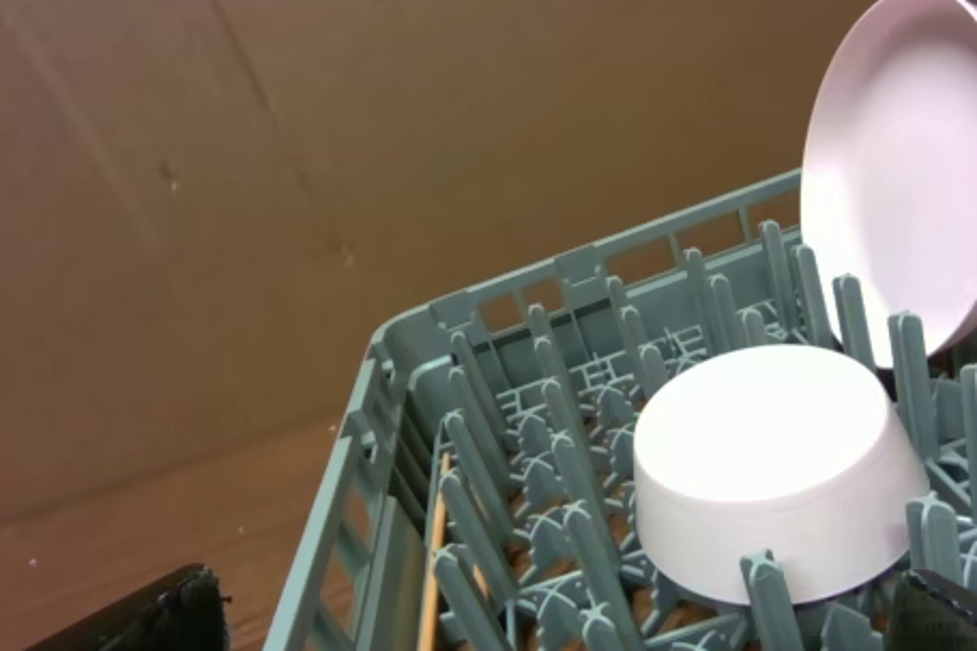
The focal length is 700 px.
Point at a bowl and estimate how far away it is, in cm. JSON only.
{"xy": [778, 460], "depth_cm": 24.7}
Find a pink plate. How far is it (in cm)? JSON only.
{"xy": [920, 149], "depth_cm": 36.0}
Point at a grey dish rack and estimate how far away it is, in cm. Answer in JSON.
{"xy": [514, 398], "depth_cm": 51.5}
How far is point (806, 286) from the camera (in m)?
0.406
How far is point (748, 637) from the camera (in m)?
0.281
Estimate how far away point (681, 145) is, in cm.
57.1
